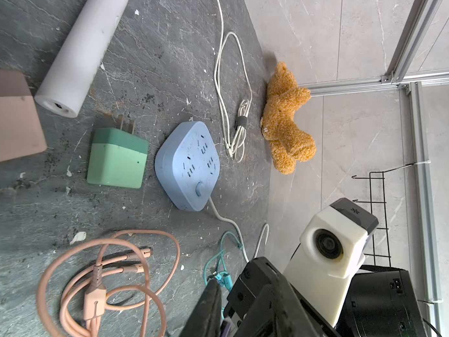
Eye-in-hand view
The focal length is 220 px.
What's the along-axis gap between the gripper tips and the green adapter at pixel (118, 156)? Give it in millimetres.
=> Approx. 107 mm.
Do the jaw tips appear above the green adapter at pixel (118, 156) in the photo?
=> No.
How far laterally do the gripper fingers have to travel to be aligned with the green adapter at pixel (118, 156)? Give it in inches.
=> 4.3 in left to line up with the green adapter at pixel (118, 156).
